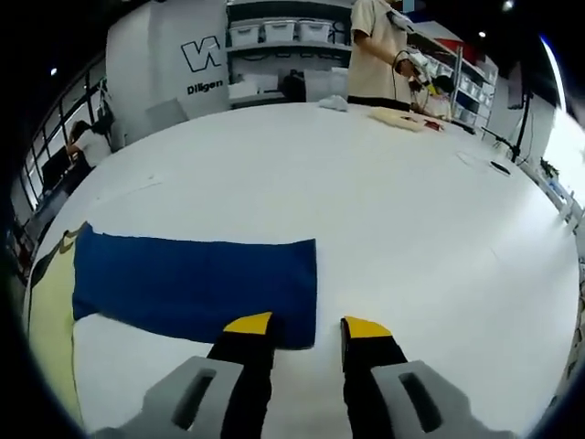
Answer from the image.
camera-to-surface at (340, 356) distance: 10.4 cm.
the surface at (326, 280) camera range: 14.6 cm.
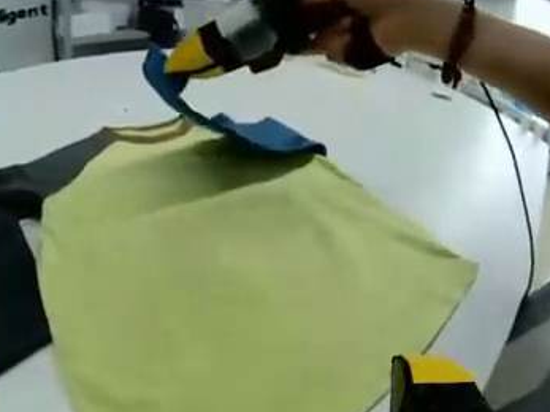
camera-to-surface at (349, 306) distance: 24.9 cm.
the surface at (322, 350) camera range: 21.1 cm.
